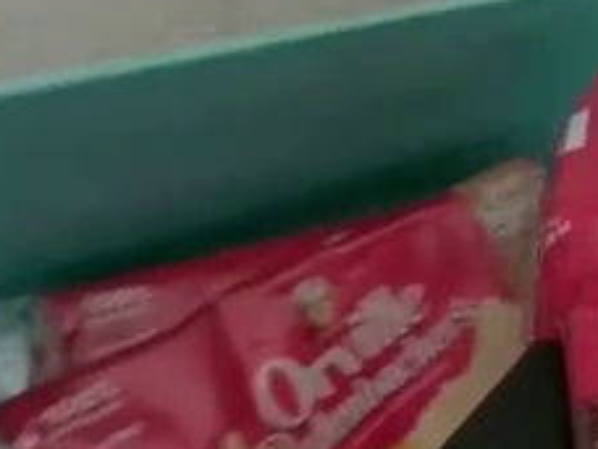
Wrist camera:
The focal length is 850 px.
Find the distance between point <129, 24> and the camera.
approximately 117.2 cm
Point <69, 376> is less than 40 cm from camera, true? (yes/no)
yes
How far back from the lens is point <258, 14>?
approximately 120.4 cm
